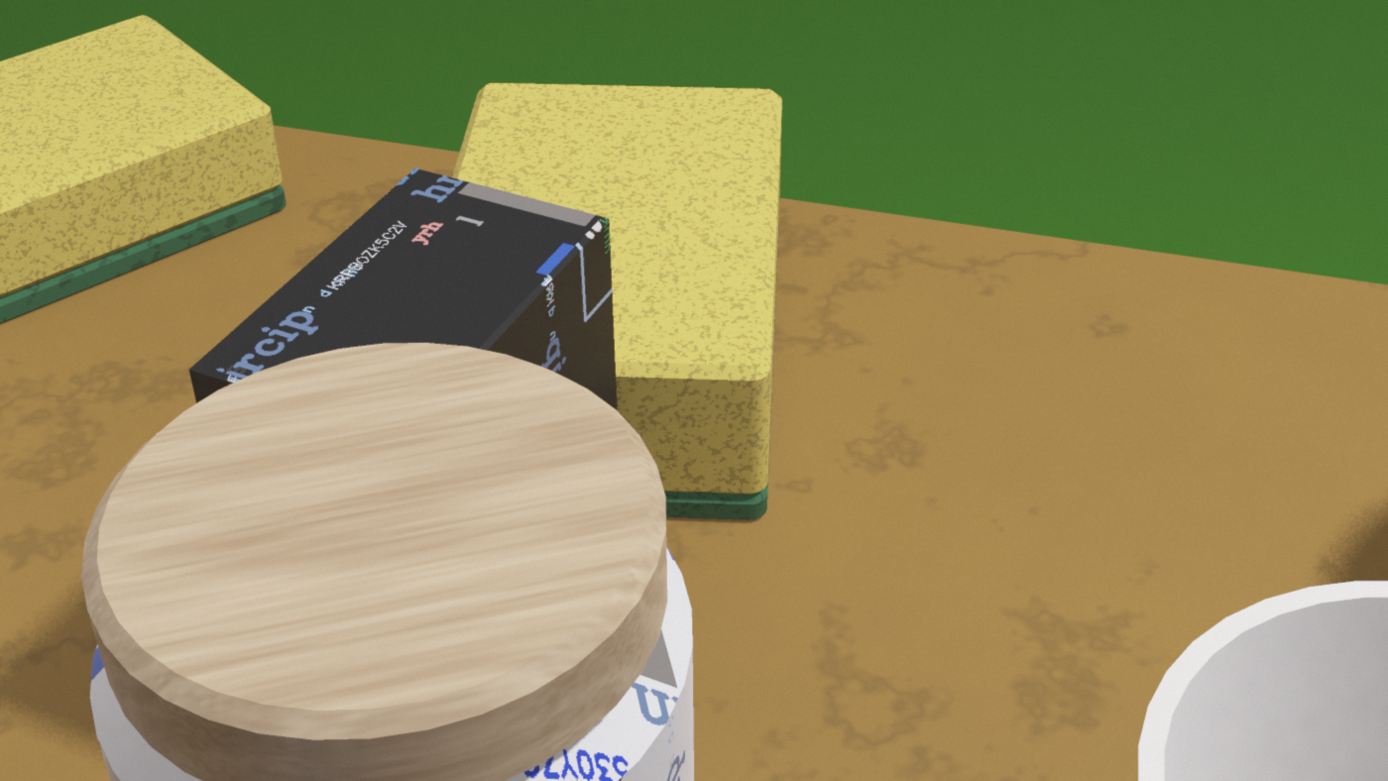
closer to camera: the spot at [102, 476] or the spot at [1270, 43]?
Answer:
spot at [102, 476]
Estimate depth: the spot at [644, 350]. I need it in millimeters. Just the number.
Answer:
346
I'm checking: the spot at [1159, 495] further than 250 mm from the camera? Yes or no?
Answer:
yes
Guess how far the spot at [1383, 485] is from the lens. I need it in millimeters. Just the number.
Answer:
372
